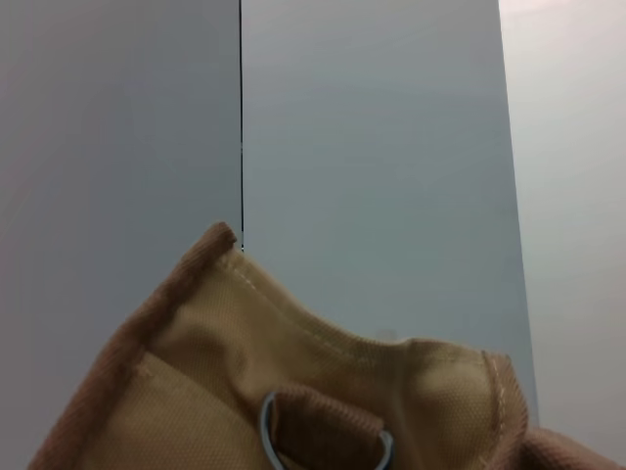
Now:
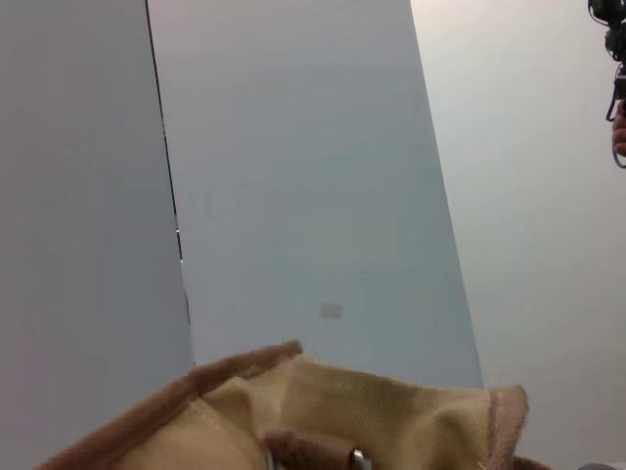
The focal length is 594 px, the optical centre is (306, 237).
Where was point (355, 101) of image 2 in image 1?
[430, 123]
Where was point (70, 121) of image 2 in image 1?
[150, 115]
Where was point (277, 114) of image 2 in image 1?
[350, 128]
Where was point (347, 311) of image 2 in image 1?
[399, 334]
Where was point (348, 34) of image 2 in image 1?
[431, 56]
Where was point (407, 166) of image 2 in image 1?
[477, 194]
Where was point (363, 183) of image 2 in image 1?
[429, 206]
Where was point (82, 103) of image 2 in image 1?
[164, 99]
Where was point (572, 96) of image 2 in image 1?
out of view
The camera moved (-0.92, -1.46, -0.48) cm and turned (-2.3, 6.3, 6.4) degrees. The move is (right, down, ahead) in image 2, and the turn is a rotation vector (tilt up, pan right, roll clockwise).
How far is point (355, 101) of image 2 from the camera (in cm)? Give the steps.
Same point in image 1: (430, 123)
Lens distortion: small
Corrected for the turn = (430, 123) rotated by (2.3, -6.3, -6.4) degrees = (349, 91)
Shift in y = 91 − 101 = -10 px
Pixels from centre = 91 − 237 = -146 px
Depth = (focal length × move down − pixels from centre × move ahead) / shift = (594 × (-1.46) − (-146) × (-0.48)) / (-10) = (-867.24 − 70.08) / (-10) = -937.32 / (-10) = 93.7 cm
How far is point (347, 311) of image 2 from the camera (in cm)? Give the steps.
Same point in image 1: (399, 334)
Lens distortion: small
Corrected for the turn = (399, 334) rotated by (2.3, -6.3, -6.4) degrees = (341, 302)
Shift in y = 302 − 311 = -9 px, too small to triangulate
Depth ≈ 86.7 cm
